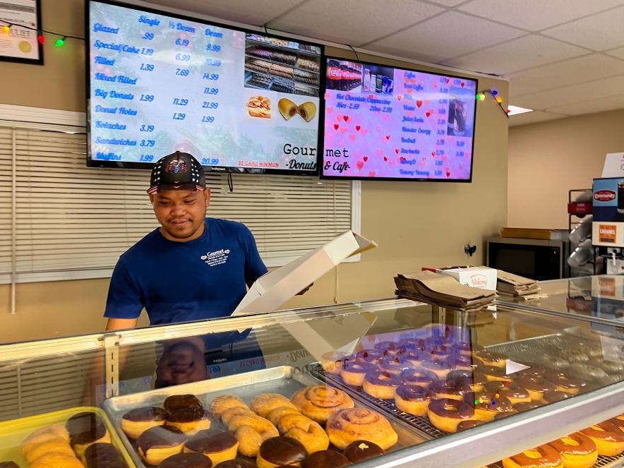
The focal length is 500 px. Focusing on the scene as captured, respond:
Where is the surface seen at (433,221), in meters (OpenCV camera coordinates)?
(1.01, -0.10, 4.15)

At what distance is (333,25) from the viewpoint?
3149mm

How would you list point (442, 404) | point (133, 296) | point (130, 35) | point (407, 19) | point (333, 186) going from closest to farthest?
point (442, 404) < point (133, 296) < point (130, 35) < point (407, 19) < point (333, 186)

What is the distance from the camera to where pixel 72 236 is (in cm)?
268

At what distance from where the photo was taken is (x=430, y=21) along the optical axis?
10.1ft

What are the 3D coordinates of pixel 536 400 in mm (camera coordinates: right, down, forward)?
(420, 311, 937)

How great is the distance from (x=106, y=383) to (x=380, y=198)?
302 centimetres

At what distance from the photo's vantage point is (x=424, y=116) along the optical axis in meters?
3.69

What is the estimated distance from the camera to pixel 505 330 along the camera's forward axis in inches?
55.8

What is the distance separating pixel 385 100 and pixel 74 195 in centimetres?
210

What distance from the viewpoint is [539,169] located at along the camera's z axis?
6833mm

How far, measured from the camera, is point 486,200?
448cm

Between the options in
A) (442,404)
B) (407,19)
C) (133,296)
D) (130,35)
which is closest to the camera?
(442,404)

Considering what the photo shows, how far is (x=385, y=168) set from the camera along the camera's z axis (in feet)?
11.8

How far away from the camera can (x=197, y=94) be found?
2780mm

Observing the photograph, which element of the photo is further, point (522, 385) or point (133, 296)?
point (133, 296)

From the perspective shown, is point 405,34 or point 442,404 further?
point 405,34

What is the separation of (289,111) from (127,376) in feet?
7.73

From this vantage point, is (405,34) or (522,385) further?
(405,34)

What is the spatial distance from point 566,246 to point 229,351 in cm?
360

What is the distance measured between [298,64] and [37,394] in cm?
261

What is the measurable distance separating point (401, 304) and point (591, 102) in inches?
193

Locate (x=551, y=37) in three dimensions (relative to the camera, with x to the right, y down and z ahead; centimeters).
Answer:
(160, -131, 335)
